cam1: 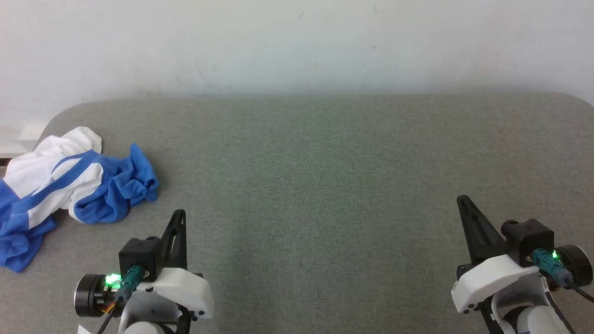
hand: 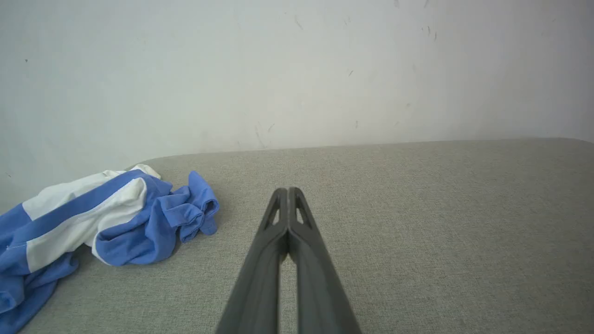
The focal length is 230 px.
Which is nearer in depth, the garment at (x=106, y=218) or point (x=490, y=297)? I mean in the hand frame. Point (x=490, y=297)
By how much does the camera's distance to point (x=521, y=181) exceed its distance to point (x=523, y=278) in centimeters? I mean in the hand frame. Roughly 11.7 cm
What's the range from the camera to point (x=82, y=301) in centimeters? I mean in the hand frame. Roughly 23.3 cm
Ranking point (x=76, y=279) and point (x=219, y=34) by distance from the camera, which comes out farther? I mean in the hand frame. Point (x=219, y=34)
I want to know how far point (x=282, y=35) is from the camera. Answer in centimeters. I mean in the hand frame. Roughly 47.9 cm
